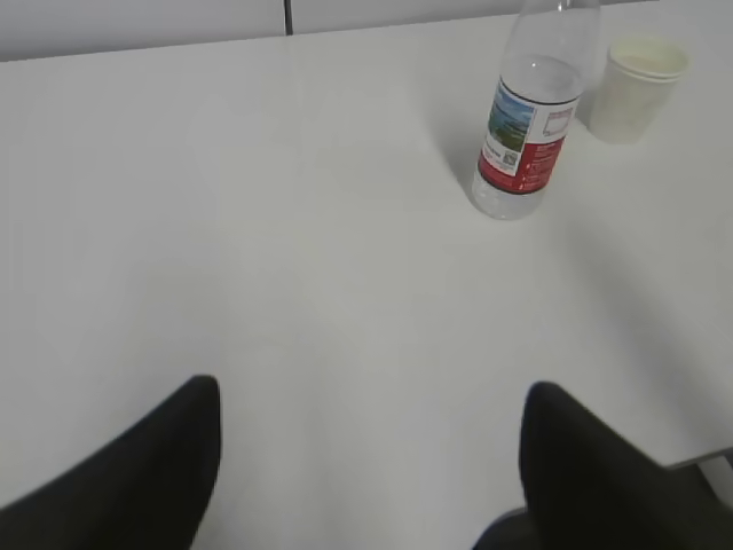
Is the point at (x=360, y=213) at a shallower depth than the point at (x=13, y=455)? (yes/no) no
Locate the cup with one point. (x=638, y=87)
